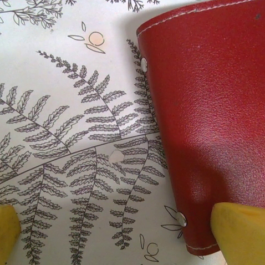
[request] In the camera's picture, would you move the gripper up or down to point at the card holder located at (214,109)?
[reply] Up
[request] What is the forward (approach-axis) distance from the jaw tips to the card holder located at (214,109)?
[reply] 17 mm
